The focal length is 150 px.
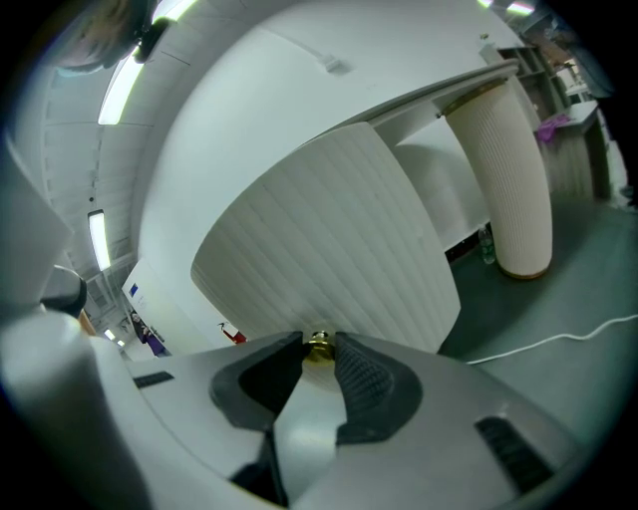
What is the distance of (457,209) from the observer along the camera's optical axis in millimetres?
620

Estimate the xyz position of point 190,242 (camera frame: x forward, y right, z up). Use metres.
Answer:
(1.112, -1.167, 0.132)

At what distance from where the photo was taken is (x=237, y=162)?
0.774m

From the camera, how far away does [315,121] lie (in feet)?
2.023

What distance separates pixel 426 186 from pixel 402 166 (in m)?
0.160

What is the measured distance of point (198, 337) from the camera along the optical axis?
1.951m

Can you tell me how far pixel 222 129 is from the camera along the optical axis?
0.694 m

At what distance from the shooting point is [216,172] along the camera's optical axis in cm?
82.0

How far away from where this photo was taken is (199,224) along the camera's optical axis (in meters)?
1.012

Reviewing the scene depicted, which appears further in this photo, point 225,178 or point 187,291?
point 187,291

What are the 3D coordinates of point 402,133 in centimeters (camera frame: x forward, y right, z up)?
(55.1, 39.5, 59.5)

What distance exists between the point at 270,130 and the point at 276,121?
0.065 meters

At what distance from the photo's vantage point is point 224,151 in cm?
75.5

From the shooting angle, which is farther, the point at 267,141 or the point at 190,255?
the point at 190,255

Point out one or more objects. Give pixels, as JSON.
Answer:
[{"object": "small brass knob", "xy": [319, 346]}]

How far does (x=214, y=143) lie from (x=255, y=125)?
0.337 meters

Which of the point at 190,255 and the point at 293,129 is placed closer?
the point at 293,129

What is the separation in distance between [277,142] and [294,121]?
0.150m
